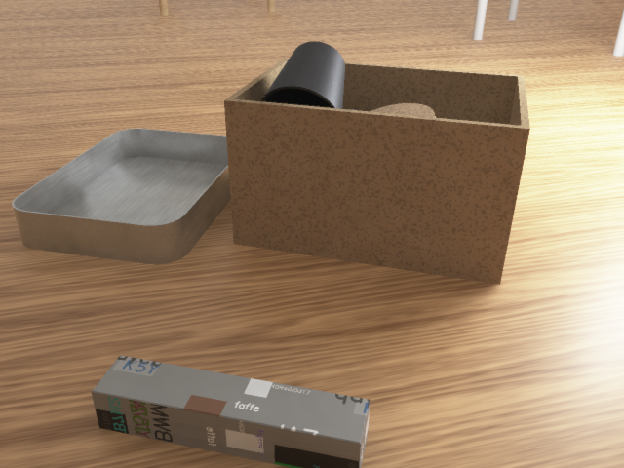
How far is the box at (232, 414) located from the tray at (130, 193)? Tell me briefly.
Answer: Measured in 3D, the distance from the box at (232, 414) to the tray at (130, 193) is 47.2 cm.
If you stretched a string from point (124, 48) straight to point (327, 70), how long would it be? Tell me briefly.
Answer: Point (124, 48) and point (327, 70) sit about 114.8 cm from each other.
how much further is the tray at (130, 193) than point (212, 382) from the cam
Tell me briefly.
Answer: Measured from the camera, the tray at (130, 193) sits behind point (212, 382) by 36.5 cm.
What's the depth to the box at (232, 414)? Tell me briefly.
Answer: Relative to the camera, the box at (232, 414) sits at a depth of 41.2 cm.
Checking: how far is point (267, 224) from my camera right now? Tell me briefly.
Answer: The depth of point (267, 224) is 66.8 cm.
Who is nearer to the camera, point (521, 84) or point (40, 355)? Tell me briefly.
Answer: The nearer to the camera, of point (521, 84) and point (40, 355), is point (40, 355).
